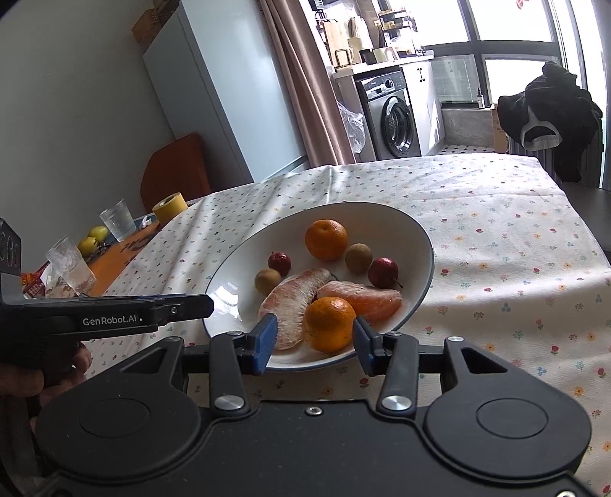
### Which way would a fan aimed from the small orange seen at 325,235 at the yellow tape roll seen at 175,204 push the air, left or right as seen by the camera?
left

### If a sheet were pulled sideways across the picture so it covered the red fruit seen at 278,261 before the yellow tape roll seen at 175,204, which side would it come from, left or right?
right

### When painting this scene from back to front, would the yellow tape roll seen at 175,204 be painted after the small orange seen at 325,235?
no

